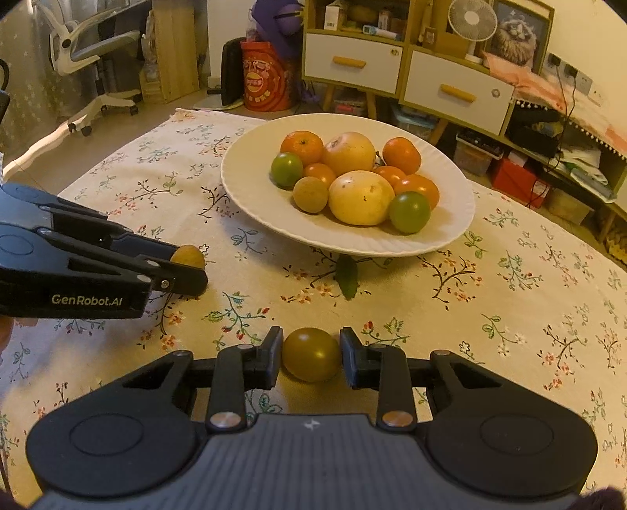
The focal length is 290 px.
Am I right that the point at 256,103 is closer to the camera than the point at 343,73, or not?
Answer: No
how far away is the green leaf at 347,276 from the camera in this shot
Answer: The green leaf at 347,276 has a depth from the camera of 7.8 inches.
How far back from the lens is the point at 259,130?
Answer: From the viewpoint of this photo, the point at 259,130 is 10.0 inches away.
Give the depth of the point at 345,263 relative to the camera.
Answer: Relative to the camera, the point at 345,263 sits at a depth of 8.1 inches.
Along the viewing direction, how far away is the point at 71,167?
Answer: From the lens, the point at 71,167 is about 36.9 inches away.
Which of these two is further from the camera: the dark olive-green tomato at 311,354, the point at 240,223?
Answer: Comparing how far the dark olive-green tomato at 311,354 and the point at 240,223 are from the camera, the farther is the point at 240,223.
